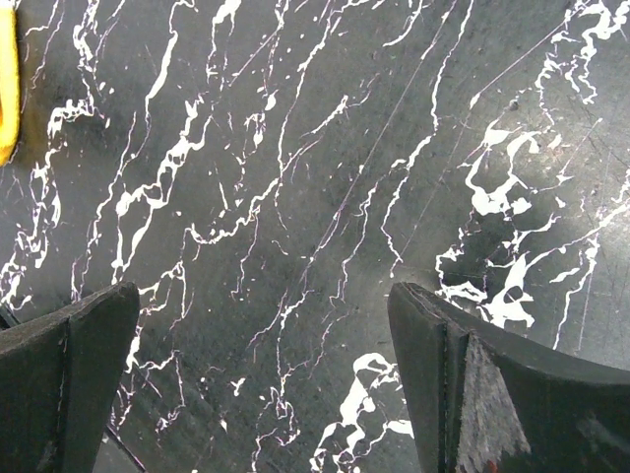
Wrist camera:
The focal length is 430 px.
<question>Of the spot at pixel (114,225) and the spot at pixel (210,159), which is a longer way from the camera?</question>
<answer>spot at pixel (114,225)</answer>
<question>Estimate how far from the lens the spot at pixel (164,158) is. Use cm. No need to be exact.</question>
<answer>29</answer>
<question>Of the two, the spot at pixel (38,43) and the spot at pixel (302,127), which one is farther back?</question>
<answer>spot at pixel (38,43)</answer>
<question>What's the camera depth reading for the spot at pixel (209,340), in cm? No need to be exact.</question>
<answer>29</answer>
